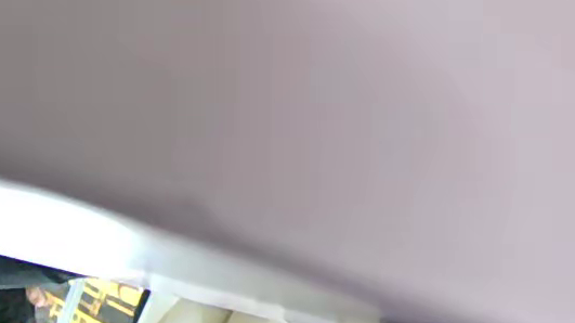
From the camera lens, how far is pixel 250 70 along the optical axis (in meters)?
0.050

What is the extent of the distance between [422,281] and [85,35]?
0.033 m

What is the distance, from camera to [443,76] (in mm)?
56

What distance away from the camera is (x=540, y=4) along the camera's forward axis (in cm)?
6.2

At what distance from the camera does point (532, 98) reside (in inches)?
2.37

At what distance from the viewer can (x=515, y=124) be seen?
0.059m

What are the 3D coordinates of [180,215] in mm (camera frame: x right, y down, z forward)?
(-8, 4, 48)

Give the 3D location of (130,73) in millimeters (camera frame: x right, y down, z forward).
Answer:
(-11, -6, 47)

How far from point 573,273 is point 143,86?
4.7 cm

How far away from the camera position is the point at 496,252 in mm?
57

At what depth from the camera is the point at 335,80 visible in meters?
0.052

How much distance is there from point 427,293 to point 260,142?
0.021 meters

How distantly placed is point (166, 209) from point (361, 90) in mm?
19

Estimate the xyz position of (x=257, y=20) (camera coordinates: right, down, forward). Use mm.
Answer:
(-2, -11, 50)

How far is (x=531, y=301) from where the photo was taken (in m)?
0.058

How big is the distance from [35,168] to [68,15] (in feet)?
0.035

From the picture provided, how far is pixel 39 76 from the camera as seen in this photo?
1.78 inches
